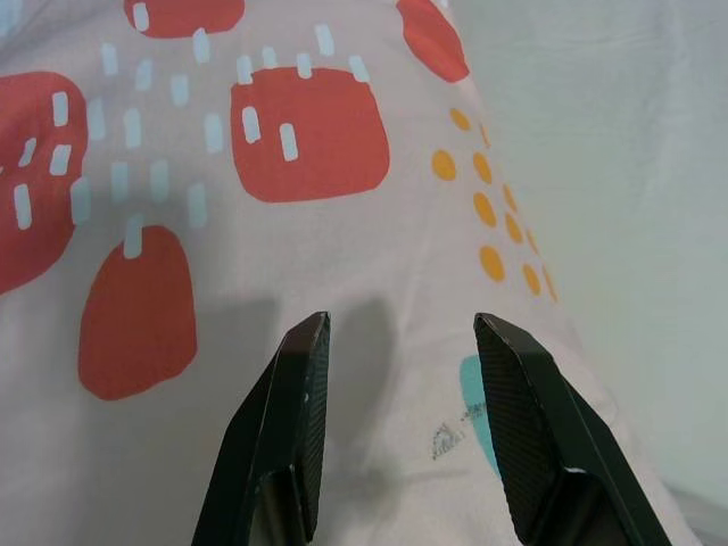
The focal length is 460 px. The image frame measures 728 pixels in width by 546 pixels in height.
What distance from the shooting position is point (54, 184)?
185 mm

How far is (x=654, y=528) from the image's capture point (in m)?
0.063

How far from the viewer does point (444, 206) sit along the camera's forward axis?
0.662ft

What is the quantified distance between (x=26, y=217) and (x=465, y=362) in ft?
0.595

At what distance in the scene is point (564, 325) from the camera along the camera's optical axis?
21.2 cm

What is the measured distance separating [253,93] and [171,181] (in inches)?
2.11

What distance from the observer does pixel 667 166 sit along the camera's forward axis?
1.380ft

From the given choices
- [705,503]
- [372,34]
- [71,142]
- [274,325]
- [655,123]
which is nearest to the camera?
[274,325]

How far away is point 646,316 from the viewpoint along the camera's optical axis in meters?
0.365

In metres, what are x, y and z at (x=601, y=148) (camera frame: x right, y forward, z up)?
(0.215, 0.415, 0.108)

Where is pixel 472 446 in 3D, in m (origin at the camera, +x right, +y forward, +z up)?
(0.039, 0.165, -0.065)

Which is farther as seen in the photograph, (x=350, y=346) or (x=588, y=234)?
(x=588, y=234)

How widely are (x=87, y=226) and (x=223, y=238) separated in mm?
54

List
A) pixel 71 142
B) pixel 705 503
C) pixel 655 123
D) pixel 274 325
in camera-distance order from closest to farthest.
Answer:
pixel 274 325
pixel 71 142
pixel 705 503
pixel 655 123

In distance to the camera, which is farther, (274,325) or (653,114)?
(653,114)

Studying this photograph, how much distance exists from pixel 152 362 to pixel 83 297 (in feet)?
0.126

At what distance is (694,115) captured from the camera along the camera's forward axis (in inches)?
17.66

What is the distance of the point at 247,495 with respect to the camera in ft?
0.218

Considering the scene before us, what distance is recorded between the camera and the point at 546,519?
0.075m

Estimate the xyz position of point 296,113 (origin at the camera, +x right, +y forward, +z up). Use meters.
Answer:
(-0.031, 0.203, 0.068)

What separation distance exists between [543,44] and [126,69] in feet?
1.298

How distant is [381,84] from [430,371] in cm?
13.9
